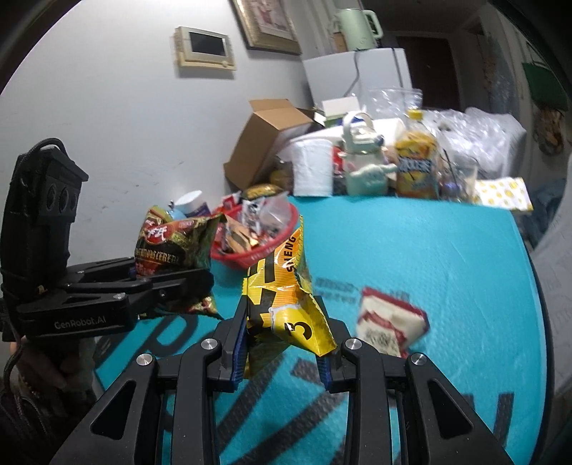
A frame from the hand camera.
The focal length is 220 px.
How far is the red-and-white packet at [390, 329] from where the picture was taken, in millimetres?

175 mm

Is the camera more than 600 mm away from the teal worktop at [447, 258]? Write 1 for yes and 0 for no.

0

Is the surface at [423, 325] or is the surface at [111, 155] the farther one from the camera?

the surface at [111, 155]

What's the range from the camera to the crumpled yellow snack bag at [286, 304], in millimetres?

89 mm

